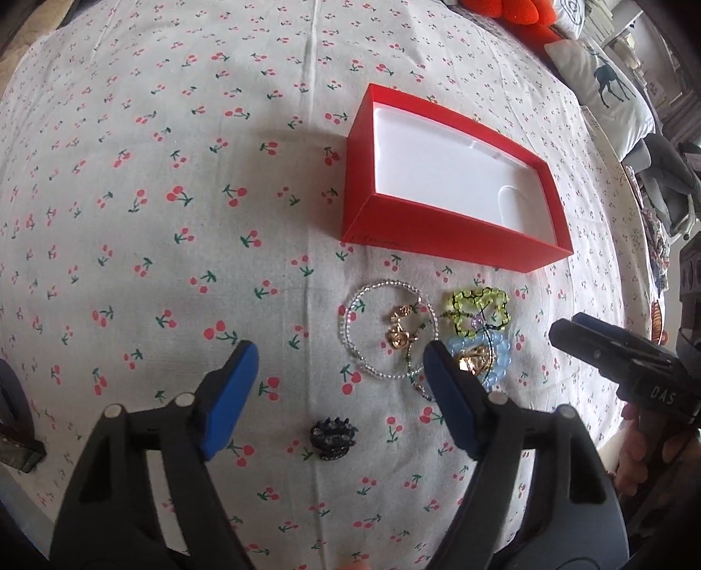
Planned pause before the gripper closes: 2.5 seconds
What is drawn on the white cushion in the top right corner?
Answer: a dark deer-like animal
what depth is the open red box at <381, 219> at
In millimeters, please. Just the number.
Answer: 134
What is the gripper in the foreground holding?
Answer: nothing
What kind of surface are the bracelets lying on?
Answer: They are lying on a white cloth with a small cherry print.
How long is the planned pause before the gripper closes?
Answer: 2.5 seconds
